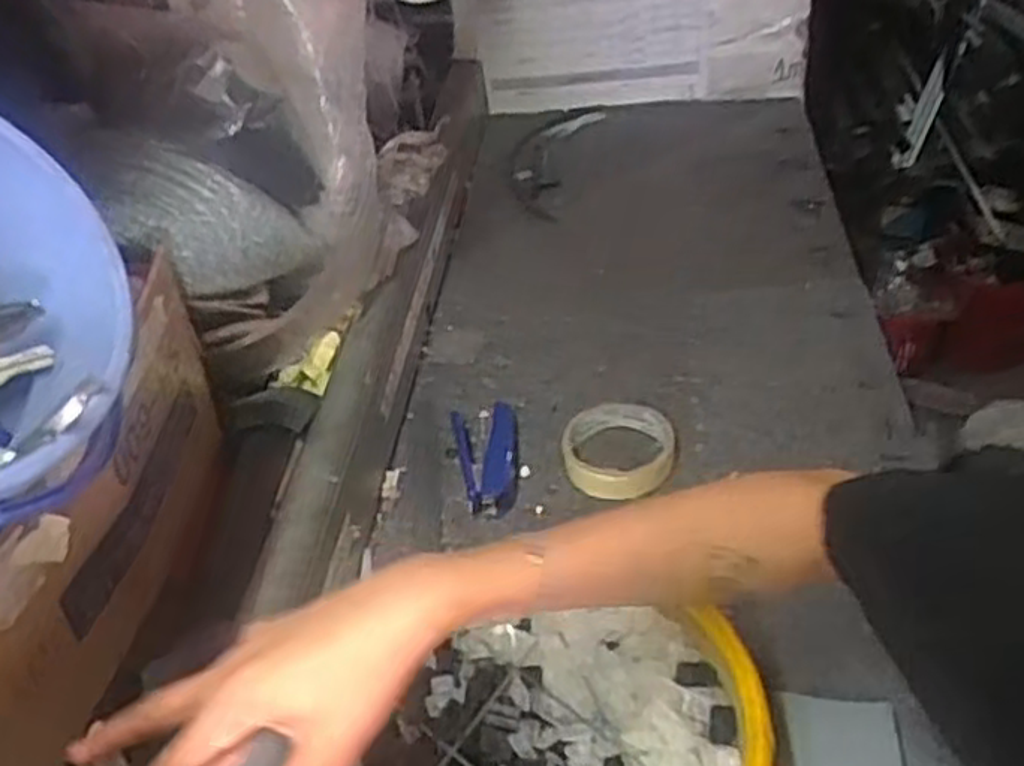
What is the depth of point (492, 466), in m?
0.762
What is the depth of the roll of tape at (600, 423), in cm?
75.4
